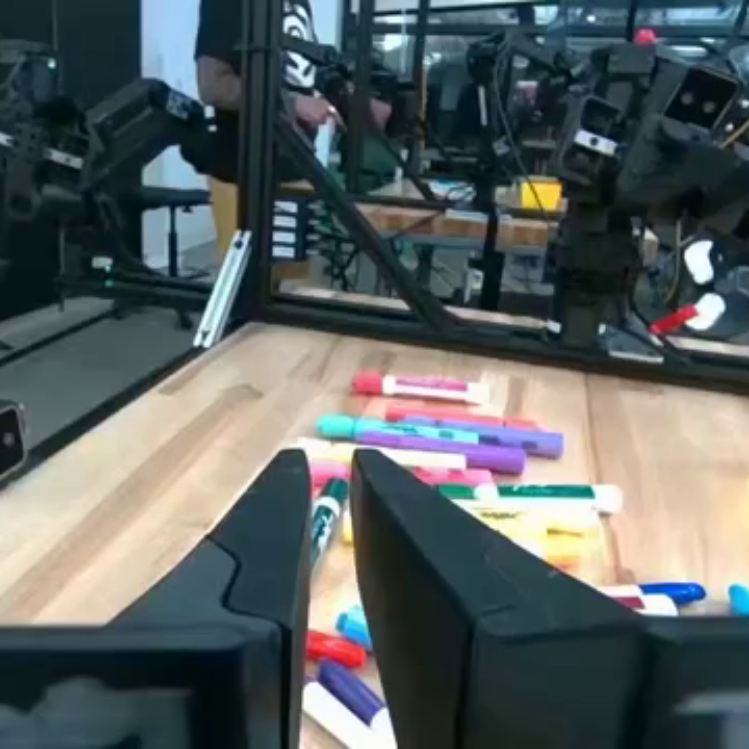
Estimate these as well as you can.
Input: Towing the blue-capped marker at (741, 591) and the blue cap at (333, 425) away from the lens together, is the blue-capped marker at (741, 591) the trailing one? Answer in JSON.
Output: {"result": "yes"}
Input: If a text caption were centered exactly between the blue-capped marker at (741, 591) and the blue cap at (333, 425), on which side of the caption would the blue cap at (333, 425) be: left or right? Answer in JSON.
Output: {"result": "left"}
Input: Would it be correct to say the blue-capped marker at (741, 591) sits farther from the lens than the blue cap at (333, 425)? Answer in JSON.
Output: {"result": "no"}
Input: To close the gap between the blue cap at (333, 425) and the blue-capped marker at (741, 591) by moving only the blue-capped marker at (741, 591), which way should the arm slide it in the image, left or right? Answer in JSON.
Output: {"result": "left"}
